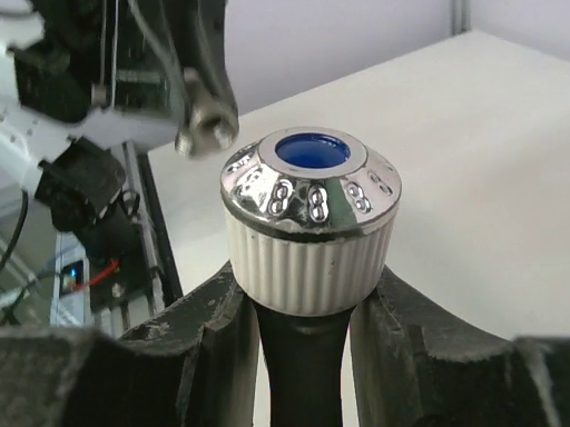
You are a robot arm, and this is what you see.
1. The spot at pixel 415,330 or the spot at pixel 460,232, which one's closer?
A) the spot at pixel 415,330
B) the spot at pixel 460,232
A) the spot at pixel 415,330
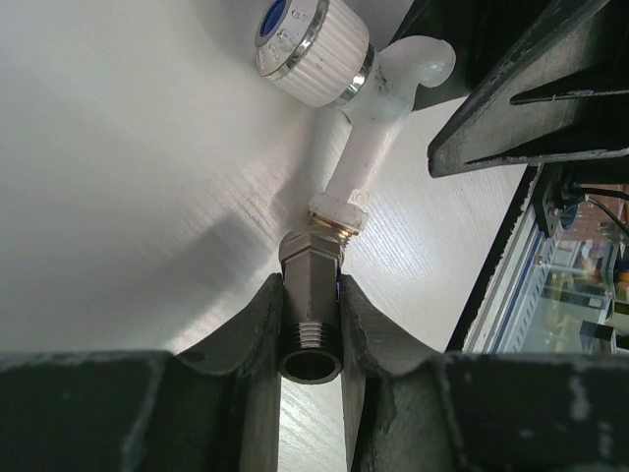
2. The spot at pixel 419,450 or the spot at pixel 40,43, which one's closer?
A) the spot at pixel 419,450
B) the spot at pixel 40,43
A) the spot at pixel 419,450
